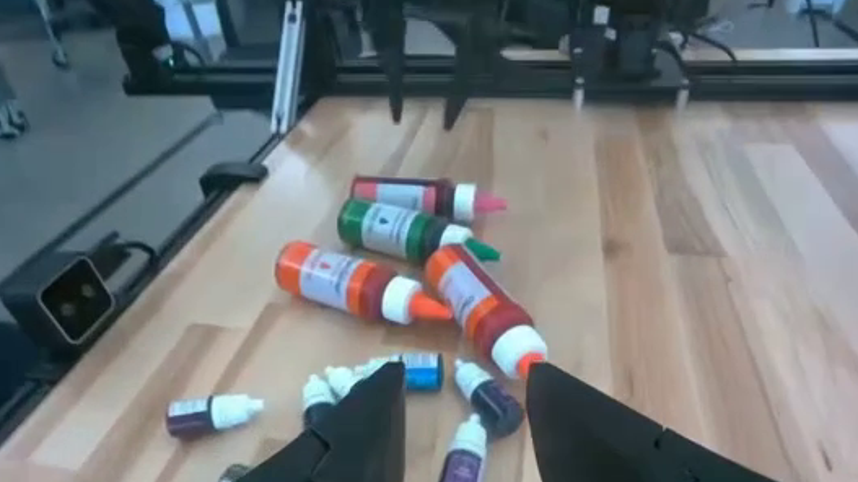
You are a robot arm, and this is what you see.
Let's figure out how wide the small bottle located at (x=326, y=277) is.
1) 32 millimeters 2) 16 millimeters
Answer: 1)
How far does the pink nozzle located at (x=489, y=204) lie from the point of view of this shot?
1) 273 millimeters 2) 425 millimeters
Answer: 2)
